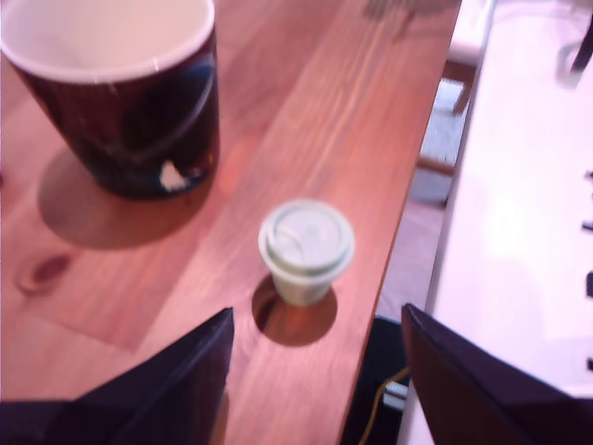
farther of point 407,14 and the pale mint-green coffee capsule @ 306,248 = point 407,14
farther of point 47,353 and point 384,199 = point 384,199
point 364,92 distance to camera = 0.266 metres
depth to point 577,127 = 0.235 metres
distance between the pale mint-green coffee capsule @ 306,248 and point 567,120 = 0.187 metres
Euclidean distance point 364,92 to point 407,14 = 0.102 metres
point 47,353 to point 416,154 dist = 0.203 metres
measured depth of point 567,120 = 0.239 metres
